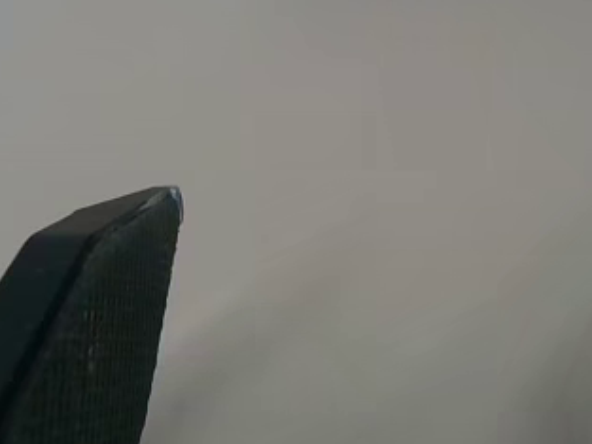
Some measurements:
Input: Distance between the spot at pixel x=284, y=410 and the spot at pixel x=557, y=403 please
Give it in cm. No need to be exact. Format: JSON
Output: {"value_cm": 4}
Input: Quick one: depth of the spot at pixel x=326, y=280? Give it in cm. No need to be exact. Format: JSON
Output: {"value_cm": 14}
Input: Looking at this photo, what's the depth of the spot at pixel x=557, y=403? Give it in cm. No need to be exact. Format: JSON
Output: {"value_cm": 12}
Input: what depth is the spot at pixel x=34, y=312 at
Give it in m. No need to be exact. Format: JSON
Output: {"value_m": 0.07}
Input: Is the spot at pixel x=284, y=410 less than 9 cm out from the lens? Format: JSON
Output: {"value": false}
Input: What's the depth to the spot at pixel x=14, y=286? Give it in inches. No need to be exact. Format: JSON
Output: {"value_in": 3}
